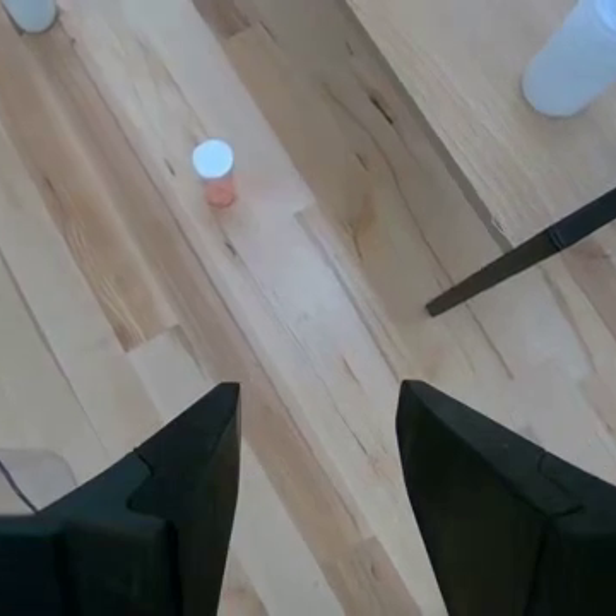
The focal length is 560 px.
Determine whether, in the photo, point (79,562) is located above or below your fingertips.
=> In the photo, point (79,562) is below the fingertips.
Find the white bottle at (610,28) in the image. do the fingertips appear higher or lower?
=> The fingertips are lower in the image.
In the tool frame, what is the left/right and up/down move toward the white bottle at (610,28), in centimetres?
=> It's 12 centimetres to the right and 8 centimetres up.
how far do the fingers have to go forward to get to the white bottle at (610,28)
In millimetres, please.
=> 139 millimetres forward.
